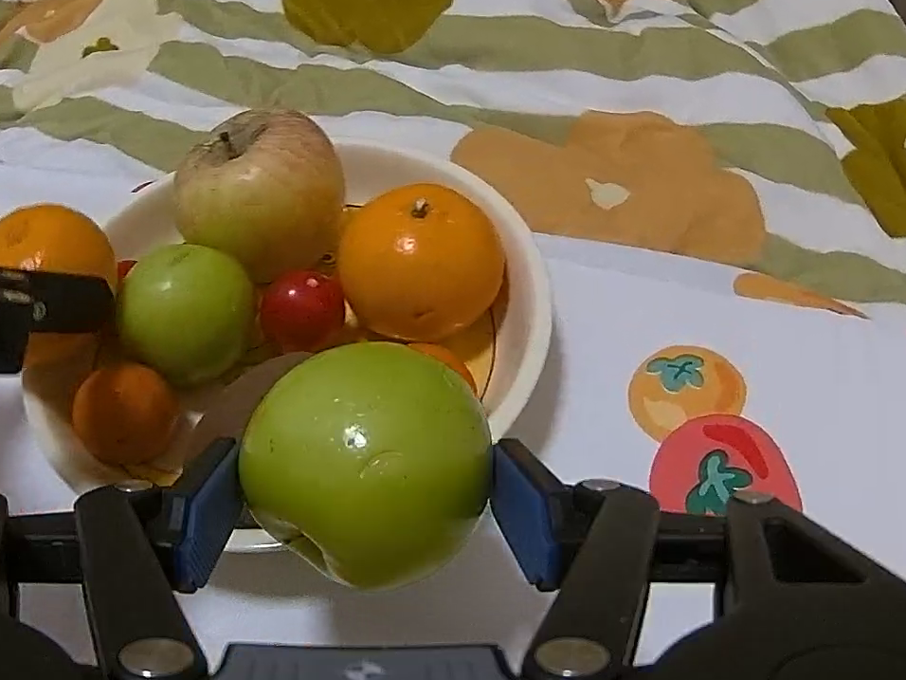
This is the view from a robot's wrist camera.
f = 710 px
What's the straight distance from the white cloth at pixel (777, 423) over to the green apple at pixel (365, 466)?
roughly 19.3 cm

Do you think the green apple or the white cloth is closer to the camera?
the green apple

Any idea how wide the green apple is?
roughly 4.6 cm

